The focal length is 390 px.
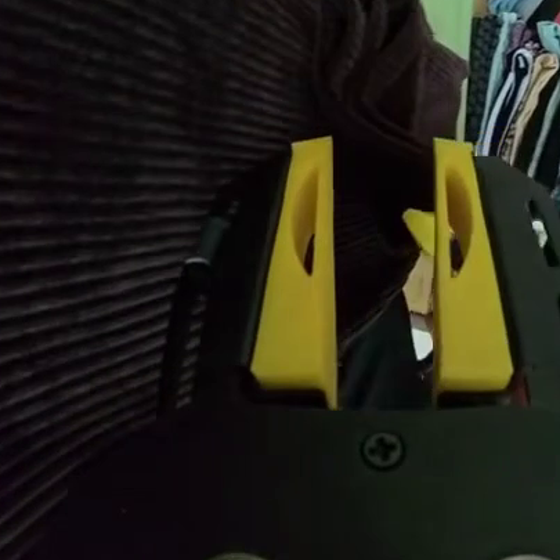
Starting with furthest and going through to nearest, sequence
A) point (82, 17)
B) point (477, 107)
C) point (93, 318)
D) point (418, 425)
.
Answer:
1. point (477, 107)
2. point (93, 318)
3. point (82, 17)
4. point (418, 425)

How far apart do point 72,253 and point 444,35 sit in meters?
0.55

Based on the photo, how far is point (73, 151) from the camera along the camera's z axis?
97 millimetres

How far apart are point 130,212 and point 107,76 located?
4.1cm

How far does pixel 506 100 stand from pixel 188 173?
2.391ft

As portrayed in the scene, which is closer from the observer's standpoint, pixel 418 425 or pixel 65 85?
pixel 418 425

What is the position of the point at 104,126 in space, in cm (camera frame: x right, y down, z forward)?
(-5.2, -3.9, 10.2)

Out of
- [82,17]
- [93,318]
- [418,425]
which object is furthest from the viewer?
[93,318]

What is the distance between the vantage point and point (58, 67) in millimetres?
82

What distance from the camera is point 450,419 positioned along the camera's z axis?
55 mm

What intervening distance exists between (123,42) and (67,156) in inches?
1.40

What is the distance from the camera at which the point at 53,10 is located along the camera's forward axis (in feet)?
0.24

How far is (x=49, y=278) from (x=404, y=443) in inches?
3.80

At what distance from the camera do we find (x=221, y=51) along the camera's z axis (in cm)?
12.4

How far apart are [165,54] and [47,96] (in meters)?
0.04

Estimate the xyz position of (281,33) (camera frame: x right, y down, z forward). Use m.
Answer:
(-0.004, -0.103, 0.144)

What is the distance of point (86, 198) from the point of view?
0.346ft

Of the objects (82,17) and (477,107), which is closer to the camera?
(82,17)

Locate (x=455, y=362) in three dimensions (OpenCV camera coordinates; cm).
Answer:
(3.1, 1.7, 6.7)

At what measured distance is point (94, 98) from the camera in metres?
0.10

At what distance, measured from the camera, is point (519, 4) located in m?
0.72

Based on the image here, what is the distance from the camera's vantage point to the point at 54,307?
4.21 inches

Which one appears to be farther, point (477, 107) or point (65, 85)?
point (477, 107)
